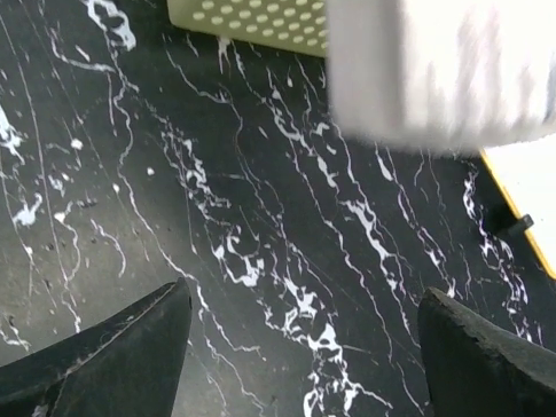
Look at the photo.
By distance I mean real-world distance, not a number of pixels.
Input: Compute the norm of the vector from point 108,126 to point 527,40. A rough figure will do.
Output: Close to 26 cm.
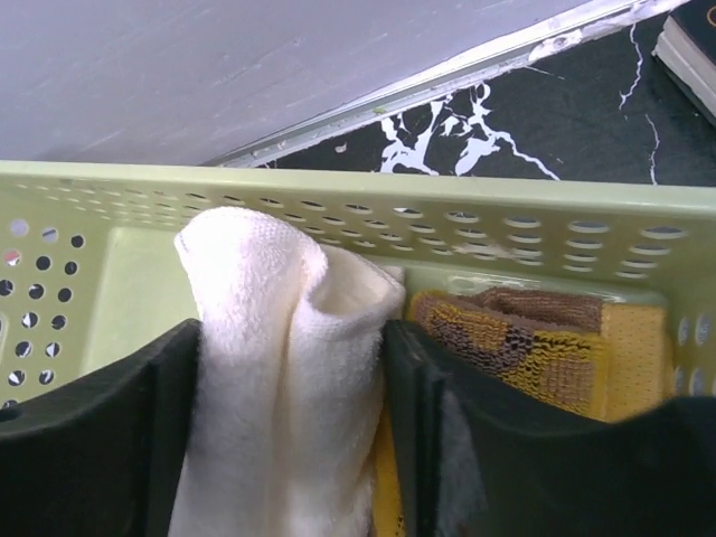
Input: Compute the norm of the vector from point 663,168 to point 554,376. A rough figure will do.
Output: Close to 10 cm.
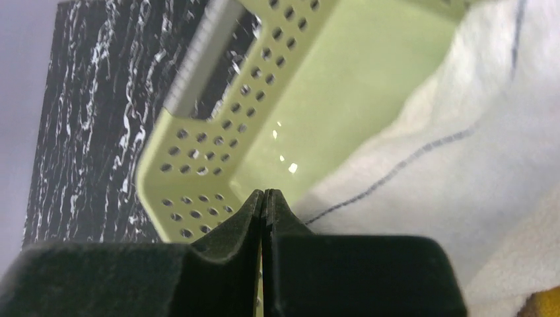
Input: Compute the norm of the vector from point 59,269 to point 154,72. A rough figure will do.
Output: Close to 37 cm.
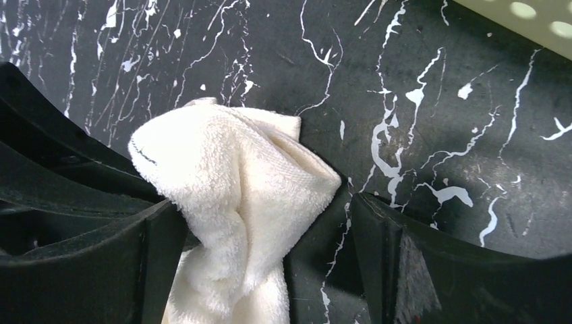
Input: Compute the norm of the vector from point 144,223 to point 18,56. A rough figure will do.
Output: Close to 34 cm.
